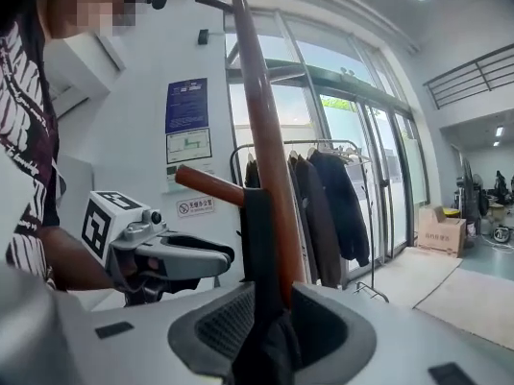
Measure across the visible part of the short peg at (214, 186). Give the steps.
Real size ≈ 6.1 cm
Edge pixels: (175, 172), (243, 197)
Size in the image = √((243 - 175)² + (197 - 172)²) = 72 px
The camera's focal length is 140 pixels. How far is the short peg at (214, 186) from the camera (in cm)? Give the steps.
Depth = focal length × real size / size in the image = 140 × 6.1 / 72 = 11.9 cm
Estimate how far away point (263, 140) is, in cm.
13.8
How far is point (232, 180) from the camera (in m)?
0.879
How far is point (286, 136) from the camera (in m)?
1.337
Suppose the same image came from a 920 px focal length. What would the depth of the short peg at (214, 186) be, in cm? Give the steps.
Depth = focal length × real size / size in the image = 920 × 6.1 / 72 = 77.9 cm
